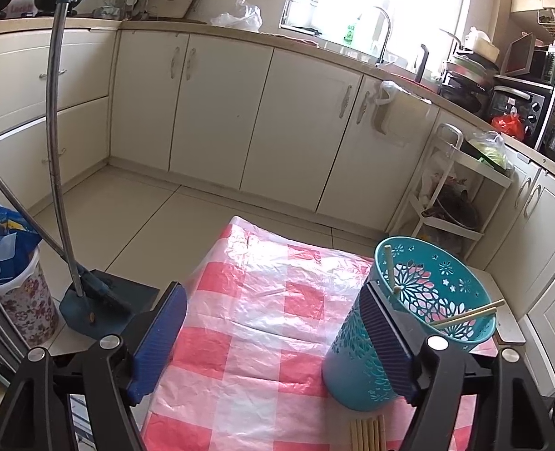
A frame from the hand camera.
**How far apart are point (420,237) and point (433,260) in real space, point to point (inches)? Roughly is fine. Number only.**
38

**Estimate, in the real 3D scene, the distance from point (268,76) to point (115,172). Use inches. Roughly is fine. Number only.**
36

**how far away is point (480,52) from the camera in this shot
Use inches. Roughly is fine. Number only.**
39

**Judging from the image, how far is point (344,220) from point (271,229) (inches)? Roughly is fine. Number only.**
14

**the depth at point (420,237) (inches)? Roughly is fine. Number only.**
43

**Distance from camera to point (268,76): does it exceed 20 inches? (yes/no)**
Yes.

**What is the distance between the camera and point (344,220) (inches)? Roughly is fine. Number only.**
52

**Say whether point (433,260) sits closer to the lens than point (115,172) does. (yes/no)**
Yes.

